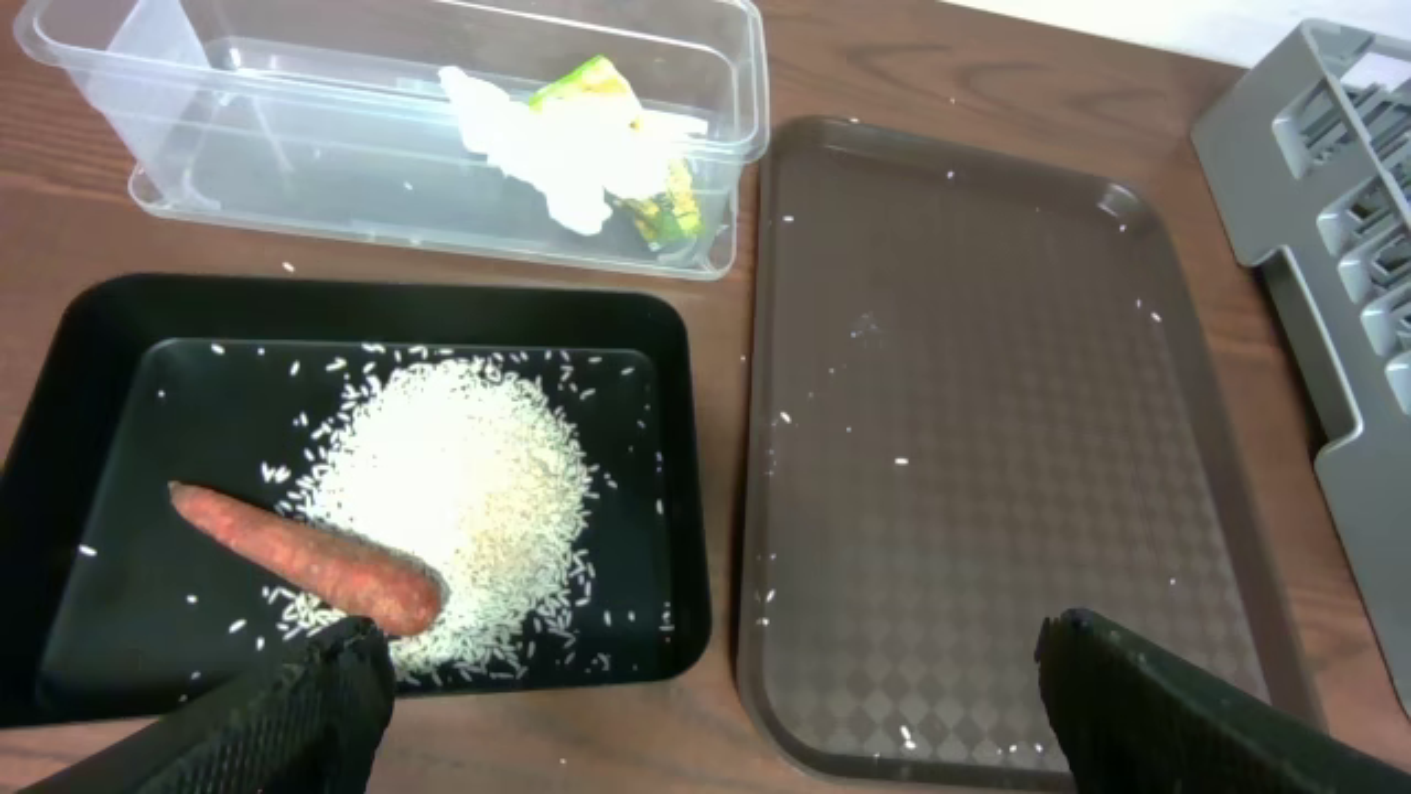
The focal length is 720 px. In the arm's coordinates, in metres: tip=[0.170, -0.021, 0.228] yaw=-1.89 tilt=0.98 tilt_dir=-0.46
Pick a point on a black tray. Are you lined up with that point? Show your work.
Black tray: at (80, 409)
Going straight down, the gripper lands at: (589, 748)
Offset right in the image ≈ -0.233 m
Offset up in the image ≈ 0.127 m
Image right, in the arm's axes = (cos(yaw), sin(yaw)) = (cos(-1.89), sin(-1.89)) = (-0.314, -0.949)
Image up, in the arm's axes = (-sin(yaw), cos(yaw)) = (0.949, -0.314)
Move = offset right · image right + offset up · image up = -0.233 · (-0.314, -0.949) + 0.127 · (0.949, -0.314) = (0.194, 0.181) m
Goal = tip + move = (0.170, -0.021) + (0.194, 0.181) = (0.364, 0.160) m
Distance to move = √(0.194² + 0.181²) = 0.265 m
Lined up (within 0.02 m)? 0.265 ≥ 0.02, so no
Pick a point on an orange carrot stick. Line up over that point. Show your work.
Orange carrot stick: at (309, 550)
Going straight down, the gripper lands at: (589, 748)
Offset right in the image ≈ -0.122 m
Offset up in the image ≈ 0.069 m
Image right, in the arm's axes = (cos(yaw), sin(yaw)) = (cos(-1.89), sin(-1.89)) = (-0.314, -0.949)
Image up, in the arm's axes = (-sin(yaw), cos(yaw)) = (0.949, -0.314)
Move = offset right · image right + offset up · image up = -0.122 · (-0.314, -0.949) + 0.069 · (0.949, -0.314) = (0.104, 0.094) m
Goal = tip + move = (0.170, -0.021) + (0.104, 0.094) = (0.274, 0.073) m
Distance to move = √(0.104² + 0.094²) = 0.140 m
Already lined up (within 0.02 m)? 0.140 ≥ 0.02, so no
